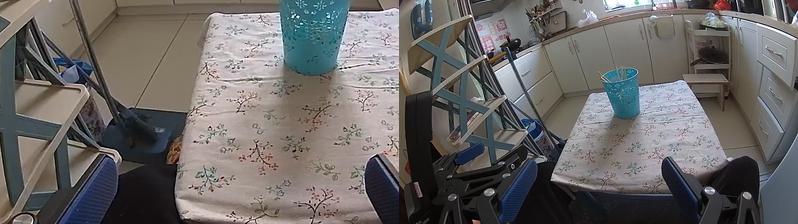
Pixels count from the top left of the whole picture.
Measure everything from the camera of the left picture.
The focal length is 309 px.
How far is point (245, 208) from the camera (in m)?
0.35
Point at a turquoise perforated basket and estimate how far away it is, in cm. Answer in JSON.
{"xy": [314, 23], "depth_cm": 48.3}
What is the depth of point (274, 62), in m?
0.59
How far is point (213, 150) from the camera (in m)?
0.42
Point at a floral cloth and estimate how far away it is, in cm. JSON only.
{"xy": [337, 136], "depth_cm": 43.6}
